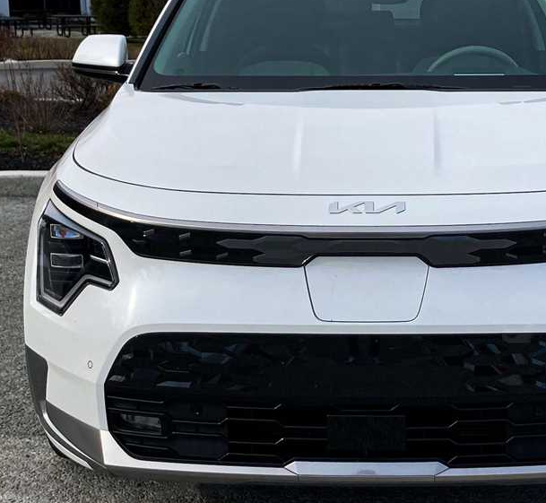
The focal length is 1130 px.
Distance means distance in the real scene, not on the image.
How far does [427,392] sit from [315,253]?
1.51 feet

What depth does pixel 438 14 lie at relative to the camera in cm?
454

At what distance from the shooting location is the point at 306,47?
4.41 meters

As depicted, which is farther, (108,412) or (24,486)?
(24,486)

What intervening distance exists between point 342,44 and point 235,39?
435 mm

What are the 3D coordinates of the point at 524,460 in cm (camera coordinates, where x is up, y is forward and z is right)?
(-55, 296, 66)

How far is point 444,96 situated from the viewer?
12.7ft

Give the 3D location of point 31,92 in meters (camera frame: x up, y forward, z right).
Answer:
(1.63, 11.78, -2.46)

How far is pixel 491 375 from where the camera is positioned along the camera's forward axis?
9.43ft

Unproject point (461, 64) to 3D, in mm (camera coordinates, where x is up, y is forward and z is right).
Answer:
(719, 4274, 721)

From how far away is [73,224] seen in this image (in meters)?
3.24

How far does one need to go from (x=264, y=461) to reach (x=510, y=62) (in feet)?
6.59

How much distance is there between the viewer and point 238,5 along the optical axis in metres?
4.67

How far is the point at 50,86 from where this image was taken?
12.4 m

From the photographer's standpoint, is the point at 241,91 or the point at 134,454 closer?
the point at 134,454

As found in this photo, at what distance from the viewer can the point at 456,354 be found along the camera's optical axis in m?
2.87

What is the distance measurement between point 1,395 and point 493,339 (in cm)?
242

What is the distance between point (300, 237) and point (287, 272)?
98 millimetres

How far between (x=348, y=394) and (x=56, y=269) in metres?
0.95

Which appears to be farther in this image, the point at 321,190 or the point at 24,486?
the point at 24,486

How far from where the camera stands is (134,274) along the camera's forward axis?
3.06 metres
